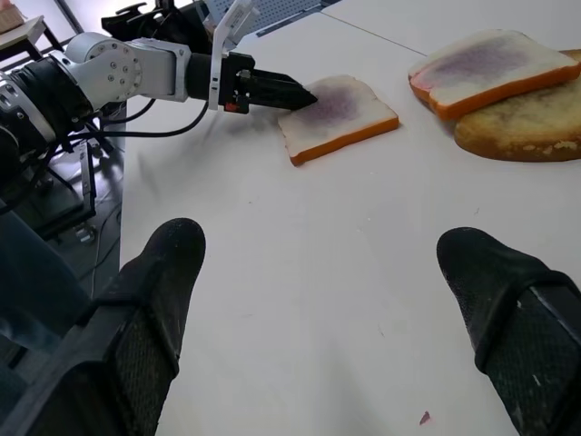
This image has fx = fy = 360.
From where this photo was taken, how far away is the spot at column 335, row 282 (cm)? Digits only. 23.3
Check whether the distance from the camera to the spot at column 186, row 132 exceeds 64 cm. No
Is it more than 30 cm from the camera to the spot at column 389, row 378? No
Would you say the spot at column 511, row 318 or the spot at column 214, row 173 is farther from the camera? spot at column 214, row 173
How much deeper does the spot at column 435, row 63 sit in the image than the spot at column 434, row 360 (cm)? Digits only. 18.2
Roughly how far is the spot at column 389, row 378 from the spot at column 335, row 282 in the actual scene (cm)? Digits only. 6.9
